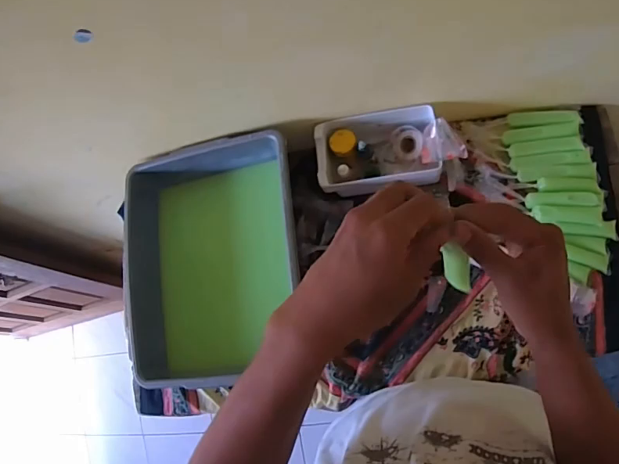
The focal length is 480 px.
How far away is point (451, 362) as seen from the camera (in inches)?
29.33

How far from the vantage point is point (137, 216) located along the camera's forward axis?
82.6 cm

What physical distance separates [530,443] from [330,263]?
266 millimetres

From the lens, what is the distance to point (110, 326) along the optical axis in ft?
6.198

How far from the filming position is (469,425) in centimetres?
41.4

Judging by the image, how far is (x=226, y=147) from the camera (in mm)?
815

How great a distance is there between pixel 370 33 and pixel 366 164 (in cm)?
23.9

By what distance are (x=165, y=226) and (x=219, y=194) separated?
125 millimetres

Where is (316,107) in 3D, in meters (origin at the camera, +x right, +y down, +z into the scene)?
(0.008, -0.222, 0.840)

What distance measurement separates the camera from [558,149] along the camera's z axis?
761 mm

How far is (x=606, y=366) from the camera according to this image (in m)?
1.031

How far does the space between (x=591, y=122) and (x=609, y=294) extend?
326 mm

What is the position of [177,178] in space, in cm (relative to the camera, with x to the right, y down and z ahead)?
(-25.6, -10.4, 90.3)

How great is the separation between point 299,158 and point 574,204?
0.510 metres

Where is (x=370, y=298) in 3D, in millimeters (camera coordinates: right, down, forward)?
(42, 46, 330)

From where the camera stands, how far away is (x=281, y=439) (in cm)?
36.6

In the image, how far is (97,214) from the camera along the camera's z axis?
3.370 feet

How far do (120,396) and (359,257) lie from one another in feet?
5.639
